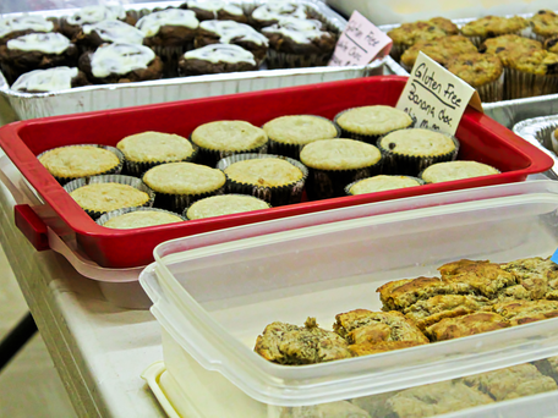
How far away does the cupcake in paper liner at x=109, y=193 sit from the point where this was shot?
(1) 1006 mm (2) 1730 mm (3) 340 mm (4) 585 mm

1

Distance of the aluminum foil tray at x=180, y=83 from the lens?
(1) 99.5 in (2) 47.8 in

2

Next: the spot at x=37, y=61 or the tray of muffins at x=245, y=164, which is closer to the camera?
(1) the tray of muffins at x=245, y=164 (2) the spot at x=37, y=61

1

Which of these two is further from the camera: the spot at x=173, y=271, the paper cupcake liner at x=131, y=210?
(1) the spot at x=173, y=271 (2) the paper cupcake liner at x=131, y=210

2

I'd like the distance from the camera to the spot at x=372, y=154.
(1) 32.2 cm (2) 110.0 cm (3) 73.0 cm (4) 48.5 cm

2

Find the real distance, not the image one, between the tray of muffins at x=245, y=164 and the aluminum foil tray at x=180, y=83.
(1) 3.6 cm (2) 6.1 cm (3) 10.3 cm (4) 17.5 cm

4

